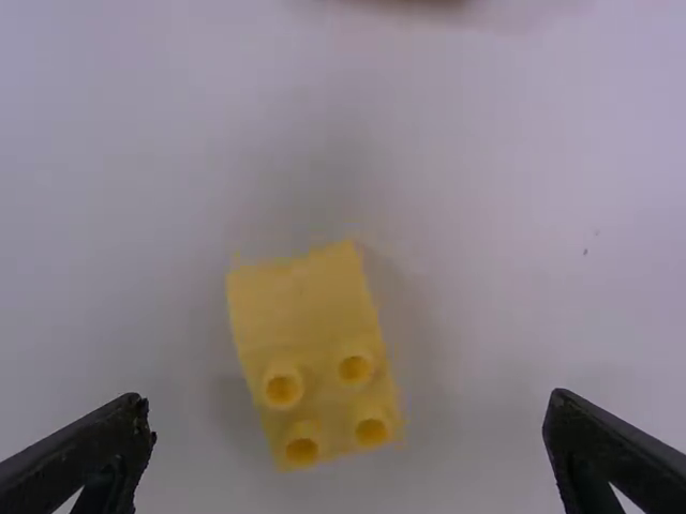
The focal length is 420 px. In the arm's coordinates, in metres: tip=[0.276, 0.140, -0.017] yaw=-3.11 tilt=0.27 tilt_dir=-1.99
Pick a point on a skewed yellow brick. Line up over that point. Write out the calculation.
Skewed yellow brick: pixel (313, 333)
Spot straight below the gripper: (347, 415)
Offset right in the image ≈ -0.007 m
Offset up in the image ≈ 0.022 m
Image right, in the arm's axes = (cos(yaw), sin(yaw)) = (cos(-3.11), sin(-3.11)) = (-1.000, -0.032)
Image up, in the arm's axes = (-sin(yaw), cos(yaw)) = (0.032, -1.000)
Move = offset right × image right + offset up × image up = -0.007 × (-1.000, -0.032) + 0.022 × (0.032, -1.000) = (0.008, -0.022) m
New position = tip + move = (0.276, 0.140) + (0.008, -0.022) = (0.284, 0.118) m
Distance to move = √(0.008² + (-0.022)²) = 0.023 m
Lined up before the move (within 0.02 m)? 0.023 ≥ 0.02, so no
